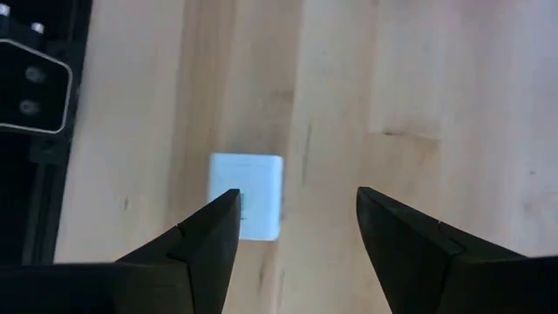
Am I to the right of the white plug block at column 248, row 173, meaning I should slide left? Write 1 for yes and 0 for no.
1
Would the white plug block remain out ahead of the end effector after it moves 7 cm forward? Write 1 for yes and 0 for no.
0
